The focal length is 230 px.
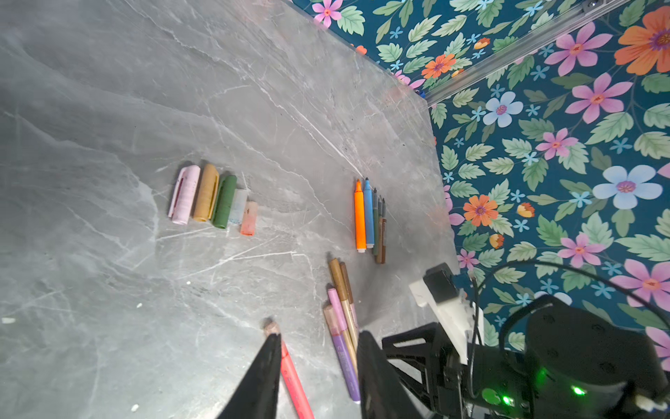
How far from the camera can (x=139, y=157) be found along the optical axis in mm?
221

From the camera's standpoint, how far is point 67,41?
0.663 feet

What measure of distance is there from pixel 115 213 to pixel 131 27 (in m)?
0.180

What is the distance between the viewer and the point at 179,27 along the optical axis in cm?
26.8

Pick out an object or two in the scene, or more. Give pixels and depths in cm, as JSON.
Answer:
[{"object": "bare-tipped pens", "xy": [370, 217], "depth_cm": 41.8}, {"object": "veined grey bench", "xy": [108, 108], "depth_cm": 21.3}]

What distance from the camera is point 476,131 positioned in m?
0.701

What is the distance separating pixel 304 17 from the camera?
420mm

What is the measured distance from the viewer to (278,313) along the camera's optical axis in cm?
28.5

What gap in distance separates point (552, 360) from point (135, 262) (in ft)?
1.139

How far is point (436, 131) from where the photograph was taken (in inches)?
31.11

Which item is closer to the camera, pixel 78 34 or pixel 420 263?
pixel 78 34

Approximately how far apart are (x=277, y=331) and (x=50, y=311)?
0.185m

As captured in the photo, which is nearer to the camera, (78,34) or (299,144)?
(78,34)

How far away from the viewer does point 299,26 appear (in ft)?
1.333

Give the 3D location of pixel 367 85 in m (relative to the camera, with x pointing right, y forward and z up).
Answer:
(0.102, 0.521, 0.265)

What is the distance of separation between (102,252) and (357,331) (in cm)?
31.6

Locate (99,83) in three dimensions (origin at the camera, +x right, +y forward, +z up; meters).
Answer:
(-0.201, 0.212, 0.109)

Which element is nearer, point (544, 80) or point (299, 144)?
point (299, 144)
